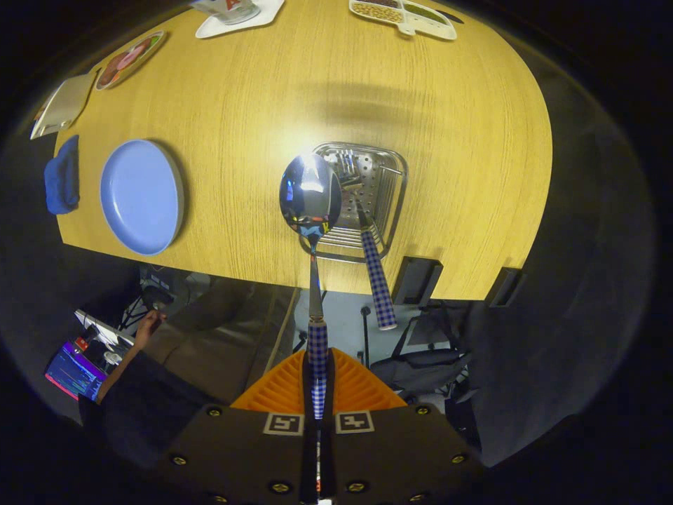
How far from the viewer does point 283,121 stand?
8.76 inches

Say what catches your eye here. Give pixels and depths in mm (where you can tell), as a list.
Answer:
- spoon [311,210]: 157 mm
- fork [376,277]: 176 mm
- wire cutlery holder [381,176]

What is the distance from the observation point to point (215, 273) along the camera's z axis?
0.326 m

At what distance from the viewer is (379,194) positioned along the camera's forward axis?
0.260 m

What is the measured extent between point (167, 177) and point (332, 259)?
0.273 meters

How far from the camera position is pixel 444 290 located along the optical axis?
12.55 inches

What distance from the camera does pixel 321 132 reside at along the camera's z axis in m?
0.229

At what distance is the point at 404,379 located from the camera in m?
0.772

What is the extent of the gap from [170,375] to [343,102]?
1.650 ft

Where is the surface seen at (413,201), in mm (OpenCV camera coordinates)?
(94, -71, 262)

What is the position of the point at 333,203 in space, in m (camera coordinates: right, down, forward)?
(-0.002, -0.039, 0.157)

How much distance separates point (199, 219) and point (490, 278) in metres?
0.450

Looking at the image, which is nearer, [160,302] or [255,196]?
[255,196]

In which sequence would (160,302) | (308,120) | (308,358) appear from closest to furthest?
(308,358) → (308,120) → (160,302)

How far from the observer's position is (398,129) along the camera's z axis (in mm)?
222

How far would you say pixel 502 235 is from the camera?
10.61 inches

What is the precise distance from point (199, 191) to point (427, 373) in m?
0.990

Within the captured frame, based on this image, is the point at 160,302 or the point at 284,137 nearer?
the point at 284,137
